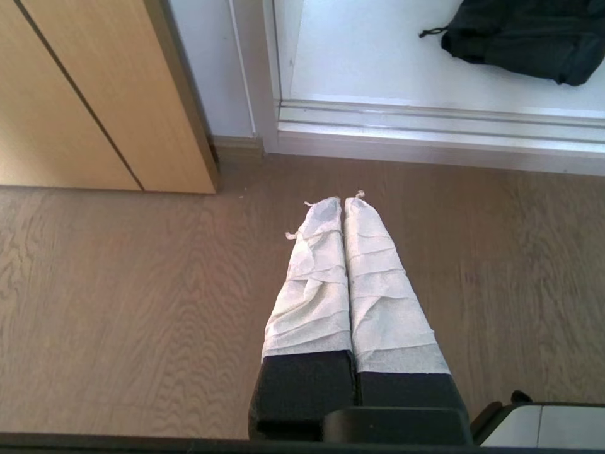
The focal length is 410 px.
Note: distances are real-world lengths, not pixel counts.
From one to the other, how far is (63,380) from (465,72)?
3.349 feet

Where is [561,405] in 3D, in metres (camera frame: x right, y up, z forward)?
(0.284, -0.195, 0.444)

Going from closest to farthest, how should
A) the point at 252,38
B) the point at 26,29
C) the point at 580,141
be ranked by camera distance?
the point at 26,29 < the point at 252,38 < the point at 580,141

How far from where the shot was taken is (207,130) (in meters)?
0.840

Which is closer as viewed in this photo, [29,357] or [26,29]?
[26,29]

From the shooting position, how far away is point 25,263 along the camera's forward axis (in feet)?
2.623

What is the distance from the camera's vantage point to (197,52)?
67.5 cm

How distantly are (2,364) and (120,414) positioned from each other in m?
0.242

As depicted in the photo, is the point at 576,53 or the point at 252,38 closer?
the point at 252,38

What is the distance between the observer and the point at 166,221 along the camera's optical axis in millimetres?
841

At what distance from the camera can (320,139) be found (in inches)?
34.28

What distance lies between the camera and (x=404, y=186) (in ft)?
2.875

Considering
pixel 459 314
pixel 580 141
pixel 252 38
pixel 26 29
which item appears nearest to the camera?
pixel 26 29

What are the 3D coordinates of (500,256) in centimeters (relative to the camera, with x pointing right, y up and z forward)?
(38.7, -5.7, 80.1)

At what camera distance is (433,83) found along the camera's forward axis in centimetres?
91.2

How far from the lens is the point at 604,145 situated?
83.3 centimetres

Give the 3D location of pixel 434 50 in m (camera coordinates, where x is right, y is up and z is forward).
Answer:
(0.306, 0.412, 0.955)

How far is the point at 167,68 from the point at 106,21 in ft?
0.294

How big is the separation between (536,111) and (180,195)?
2.559 ft

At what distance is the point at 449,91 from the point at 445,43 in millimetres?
130

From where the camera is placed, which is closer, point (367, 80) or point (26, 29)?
point (26, 29)

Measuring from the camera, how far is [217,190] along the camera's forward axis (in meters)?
0.873

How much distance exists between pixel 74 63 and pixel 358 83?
57.3 centimetres
